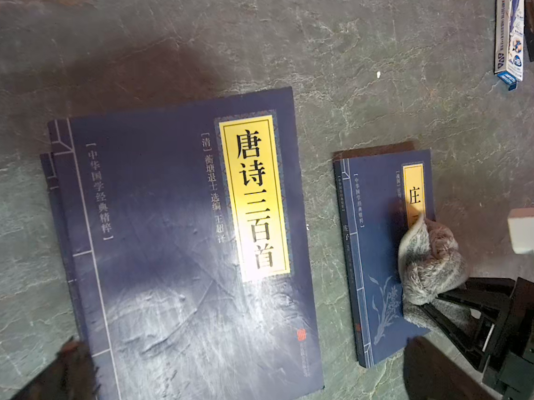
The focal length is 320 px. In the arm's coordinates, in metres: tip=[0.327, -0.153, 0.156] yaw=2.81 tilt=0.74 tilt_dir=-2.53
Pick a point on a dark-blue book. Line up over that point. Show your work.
Dark-blue book: at (179, 190)
Going straight down, the gripper lands at: (169, 289)
Error right in the image: about 0.002 m
Error up in the image: about 0.052 m
Image right, in the arm's axes = (cos(yaw), sin(yaw)) = (cos(2.81), sin(2.81)) = (-0.946, 0.326)
Image up, in the arm's axes = (-sin(yaw), cos(yaw)) = (-0.326, -0.946)
Move = error right * image right + error up * image up = 0.002 * (-0.946, 0.326) + 0.052 * (-0.326, -0.946) = (-0.019, -0.049) m
Target = tip + move = (0.327, -0.153) + (-0.019, -0.049) = (0.308, -0.202) m
Distance to move = sqrt((-0.019)^2 + (-0.049)^2) = 0.053 m
Already lined up (within 0.02 m)? 0.053 >= 0.02, so no
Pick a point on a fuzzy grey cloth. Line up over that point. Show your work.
Fuzzy grey cloth: at (433, 272)
Going straight down, the gripper lands at: (169, 289)
Error right in the image: about 0.242 m
Error up in the image: about -0.012 m (measured in the arm's xy plane; from this camera angle, the point appears above the landing spot)
Image right, in the arm's axes = (cos(yaw), sin(yaw)) = (cos(2.81), sin(2.81)) = (-0.946, 0.326)
Image up, in the arm's axes = (-sin(yaw), cos(yaw)) = (-0.326, -0.946)
Move = error right * image right + error up * image up = 0.242 * (-0.946, 0.326) + (-0.012) * (-0.326, -0.946) = (-0.225, 0.090) m
Target = tip + move = (0.327, -0.153) + (-0.225, 0.090) = (0.102, -0.063) m
Distance to move = sqrt((-0.225)^2 + 0.090^2) = 0.242 m
Already lined up (within 0.02 m)? 0.242 >= 0.02, so no
